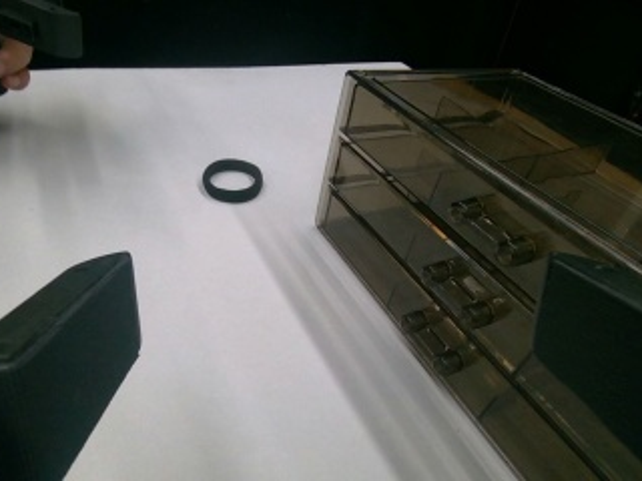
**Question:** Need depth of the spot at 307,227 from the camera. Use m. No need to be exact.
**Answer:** Looks like 0.29 m.

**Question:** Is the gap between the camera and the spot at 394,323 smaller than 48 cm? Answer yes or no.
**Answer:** Yes.

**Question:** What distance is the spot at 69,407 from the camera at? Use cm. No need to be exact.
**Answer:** Close to 6 cm.

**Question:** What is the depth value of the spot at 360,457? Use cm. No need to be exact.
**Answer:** It's about 18 cm away.

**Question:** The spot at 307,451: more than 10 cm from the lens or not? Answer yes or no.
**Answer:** Yes.

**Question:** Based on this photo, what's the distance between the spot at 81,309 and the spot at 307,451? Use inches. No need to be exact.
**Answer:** Close to 5 in.

